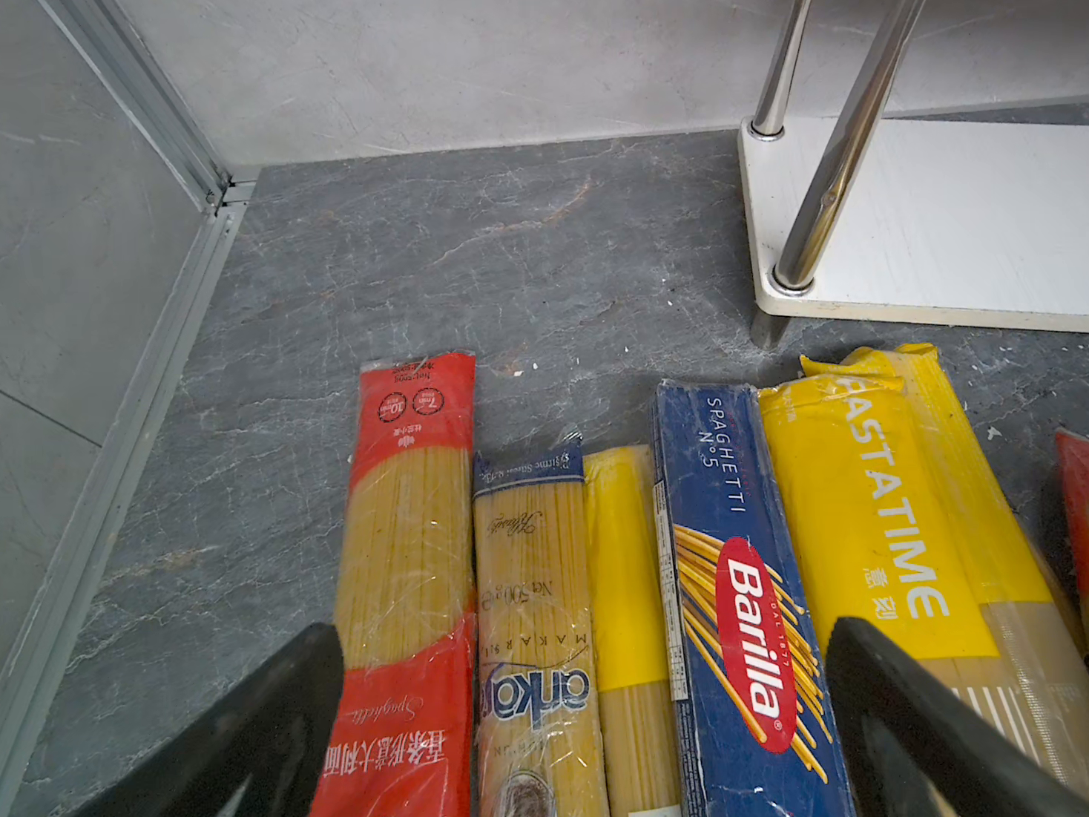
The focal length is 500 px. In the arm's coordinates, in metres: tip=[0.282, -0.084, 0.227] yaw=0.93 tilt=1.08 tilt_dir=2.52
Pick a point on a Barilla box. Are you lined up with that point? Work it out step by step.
Barilla box: at (738, 609)
Where the gripper would land if lowered straight down: (596, 712)
Offset right in the picture ≈ 0.069 m
Offset up in the picture ≈ 0.036 m
Picture right, in the arm's axes = (cos(yaw), sin(yaw)) = (cos(0.93), sin(0.93)) = (0.598, 0.802)
Picture up, in the arm's axes = (-sin(yaw), cos(yaw)) = (-0.802, 0.598)
Move = offset right * picture right + offset up * picture up = 0.069 * (0.598, 0.802) + 0.036 * (-0.802, 0.598) = (0.012, 0.077) m
Target = tip + move = (0.282, -0.084) + (0.012, 0.077) = (0.294, -0.007) m
Length of the move = sqrt(0.012^2 + 0.077^2) = 0.078 m
Lined up (within 0.02 m)? 0.078 >= 0.02, so no
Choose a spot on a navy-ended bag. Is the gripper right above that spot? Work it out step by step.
Navy-ended bag: at (530, 602)
Where the gripper would land if lowered straight down: (596, 712)
Offset right in the picture ≈ -0.034 m
Offset up in the picture ≈ 0.047 m
Picture right, in the arm's axes = (cos(yaw), sin(yaw)) = (cos(0.93), sin(0.93)) = (0.598, 0.802)
Picture up, in the arm's axes = (-sin(yaw), cos(yaw)) = (-0.802, 0.598)
Move = offset right * picture right + offset up * picture up = -0.034 * (0.598, 0.802) + 0.047 * (-0.802, 0.598) = (-0.058, 0.001) m
Target = tip + move = (0.282, -0.084) + (-0.058, 0.001) = (0.224, -0.083) m
Length of the move = sqrt((-0.058)^2 + 0.001^2) = 0.058 m
Lined up (within 0.02 m)? 0.058 >= 0.02, so no
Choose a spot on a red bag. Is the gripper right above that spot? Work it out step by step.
Red bag: at (406, 533)
Where the gripper would land if lowered straight down: (596, 712)
Offset right in the picture ≈ -0.108 m
Offset up in the picture ≈ 0.083 m
Picture right, in the arm's axes = (cos(yaw), sin(yaw)) = (cos(0.93), sin(0.93)) = (0.598, 0.802)
Picture up, in the arm's axes = (-sin(yaw), cos(yaw)) = (-0.802, 0.598)
Move = offset right * picture right + offset up * picture up = -0.108 * (0.598, 0.802) + 0.083 * (-0.802, 0.598) = (-0.131, -0.037) m
Target = tip + move = (0.282, -0.084) + (-0.131, -0.037) = (0.151, -0.121) m
Length of the move = sqrt((-0.131)^2 + (-0.037)^2) = 0.136 m
Lined up (within 0.02 m)? 0.136 >= 0.02, so no
